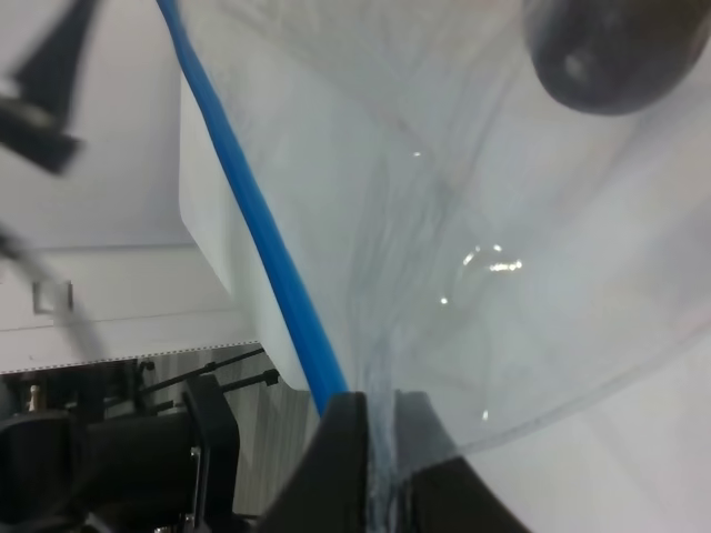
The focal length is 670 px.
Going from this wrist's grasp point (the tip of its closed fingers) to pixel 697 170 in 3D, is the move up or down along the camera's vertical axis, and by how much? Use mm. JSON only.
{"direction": "up", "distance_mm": 65}

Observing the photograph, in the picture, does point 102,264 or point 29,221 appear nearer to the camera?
point 29,221

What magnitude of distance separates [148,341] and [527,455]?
1.176m

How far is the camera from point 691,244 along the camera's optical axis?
23.6cm

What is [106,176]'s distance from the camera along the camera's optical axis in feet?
2.886

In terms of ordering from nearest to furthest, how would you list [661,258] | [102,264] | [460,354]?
[661,258] → [460,354] → [102,264]

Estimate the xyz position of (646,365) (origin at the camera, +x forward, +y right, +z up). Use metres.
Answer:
(0.254, 0.110, -0.036)

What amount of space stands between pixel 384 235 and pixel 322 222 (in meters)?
0.077

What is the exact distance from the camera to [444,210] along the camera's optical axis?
0.362 m

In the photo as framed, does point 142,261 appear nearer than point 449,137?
No

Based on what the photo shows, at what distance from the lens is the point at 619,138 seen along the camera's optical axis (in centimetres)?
26.5

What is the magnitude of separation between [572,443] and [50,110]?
28.49 inches

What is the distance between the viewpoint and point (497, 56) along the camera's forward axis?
1.073 feet

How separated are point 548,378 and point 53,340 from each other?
126.8cm

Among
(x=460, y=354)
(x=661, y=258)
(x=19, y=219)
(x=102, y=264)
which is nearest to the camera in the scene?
(x=661, y=258)

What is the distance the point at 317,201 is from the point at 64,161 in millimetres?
504

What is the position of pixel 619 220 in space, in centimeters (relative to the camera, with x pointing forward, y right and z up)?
(26.8, 10.6, 2.0)

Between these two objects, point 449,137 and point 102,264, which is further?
point 102,264

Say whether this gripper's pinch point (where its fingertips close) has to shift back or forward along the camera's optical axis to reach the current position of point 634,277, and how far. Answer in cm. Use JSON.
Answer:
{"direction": "forward", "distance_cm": 14.2}

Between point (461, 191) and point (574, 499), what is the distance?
0.517ft

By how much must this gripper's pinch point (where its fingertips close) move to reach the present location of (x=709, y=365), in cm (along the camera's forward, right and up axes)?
(9.9, 11.1, 0.0)

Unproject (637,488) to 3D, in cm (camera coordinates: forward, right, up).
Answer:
(10.8, 4.5, -3.5)

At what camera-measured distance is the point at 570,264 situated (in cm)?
28.9

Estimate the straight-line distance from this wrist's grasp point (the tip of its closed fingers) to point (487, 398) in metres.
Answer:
0.223

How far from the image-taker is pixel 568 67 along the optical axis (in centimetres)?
27.8

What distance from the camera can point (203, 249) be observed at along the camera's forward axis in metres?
0.784

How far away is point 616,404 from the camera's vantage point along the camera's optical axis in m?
0.257
